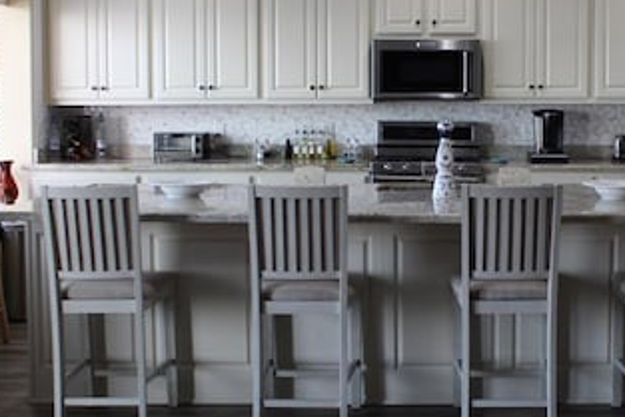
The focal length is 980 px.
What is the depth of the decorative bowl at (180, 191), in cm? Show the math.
Endpoints: (156, 188), (208, 188)
True size: about 24.2 cm
Apparent size = 208 - 156 = 52 px
Depth = focal length * true size / apparent size = 980 * 24.2 / 52 = 456.1 cm
